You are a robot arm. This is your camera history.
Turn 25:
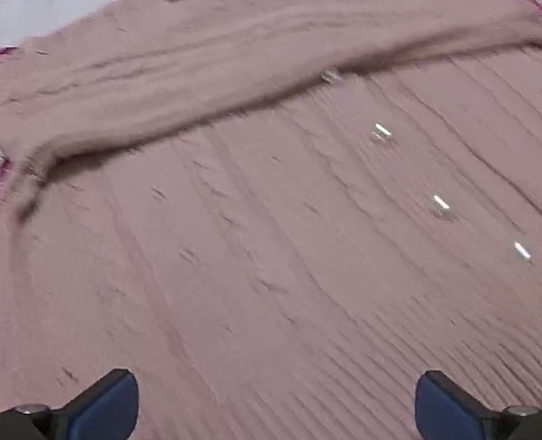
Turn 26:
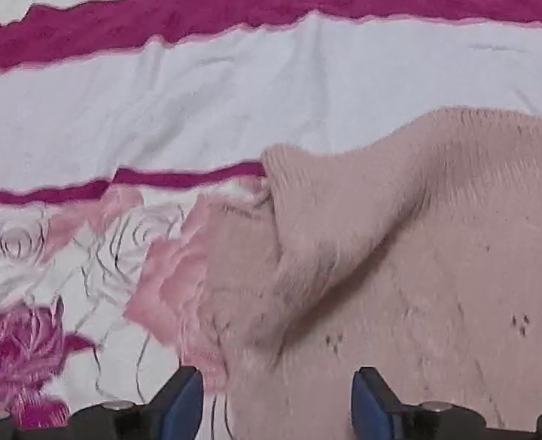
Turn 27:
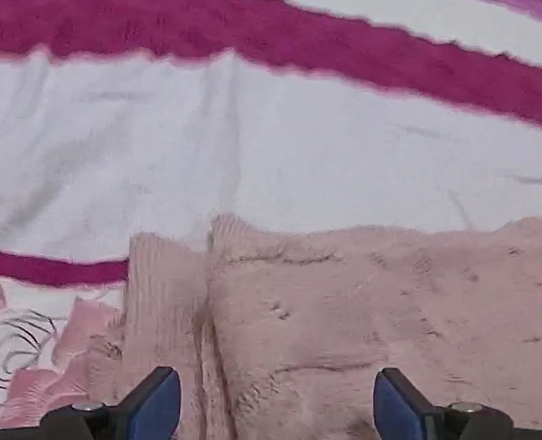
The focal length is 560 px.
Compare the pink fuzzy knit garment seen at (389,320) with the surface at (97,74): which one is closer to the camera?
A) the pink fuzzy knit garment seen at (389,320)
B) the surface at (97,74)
A) the pink fuzzy knit garment seen at (389,320)
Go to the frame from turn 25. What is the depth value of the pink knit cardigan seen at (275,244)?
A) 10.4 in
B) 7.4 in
A) 10.4 in
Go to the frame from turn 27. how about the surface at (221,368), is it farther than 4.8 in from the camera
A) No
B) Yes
B) Yes
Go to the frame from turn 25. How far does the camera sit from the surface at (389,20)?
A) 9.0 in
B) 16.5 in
B) 16.5 in
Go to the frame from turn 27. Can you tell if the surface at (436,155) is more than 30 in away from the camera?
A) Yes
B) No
B) No
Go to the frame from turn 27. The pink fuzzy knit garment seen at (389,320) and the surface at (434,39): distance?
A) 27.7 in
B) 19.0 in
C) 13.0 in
B) 19.0 in
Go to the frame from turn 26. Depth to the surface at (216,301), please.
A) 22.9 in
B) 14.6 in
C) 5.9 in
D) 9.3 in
D) 9.3 in
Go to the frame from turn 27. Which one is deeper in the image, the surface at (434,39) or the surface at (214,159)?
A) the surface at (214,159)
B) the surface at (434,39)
B) the surface at (434,39)
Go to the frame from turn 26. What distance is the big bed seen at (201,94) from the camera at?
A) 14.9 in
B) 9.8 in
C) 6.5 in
A) 14.9 in
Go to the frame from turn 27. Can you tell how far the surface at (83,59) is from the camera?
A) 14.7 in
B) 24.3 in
A) 14.7 in
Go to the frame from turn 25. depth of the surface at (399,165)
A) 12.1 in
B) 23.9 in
A) 12.1 in
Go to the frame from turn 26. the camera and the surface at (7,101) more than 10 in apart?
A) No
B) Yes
B) Yes
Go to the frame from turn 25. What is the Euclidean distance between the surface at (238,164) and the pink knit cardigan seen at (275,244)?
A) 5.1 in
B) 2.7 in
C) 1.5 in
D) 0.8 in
B) 2.7 in
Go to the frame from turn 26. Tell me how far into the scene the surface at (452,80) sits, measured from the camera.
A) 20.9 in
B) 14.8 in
B) 14.8 in
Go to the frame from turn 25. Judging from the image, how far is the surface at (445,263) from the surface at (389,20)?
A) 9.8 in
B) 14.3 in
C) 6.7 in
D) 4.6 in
A) 9.8 in
